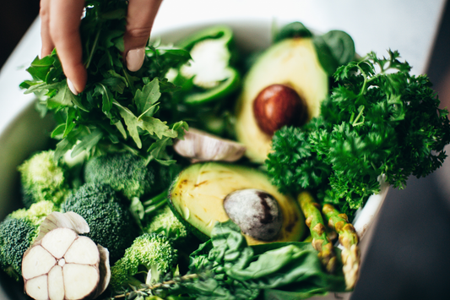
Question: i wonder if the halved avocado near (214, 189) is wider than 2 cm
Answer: Yes

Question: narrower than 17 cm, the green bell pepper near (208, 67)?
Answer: Yes

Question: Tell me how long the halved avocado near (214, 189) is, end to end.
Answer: 9.8 cm

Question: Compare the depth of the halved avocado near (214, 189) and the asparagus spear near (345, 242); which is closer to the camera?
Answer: The asparagus spear

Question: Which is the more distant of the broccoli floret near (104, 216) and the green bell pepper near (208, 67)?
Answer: The green bell pepper

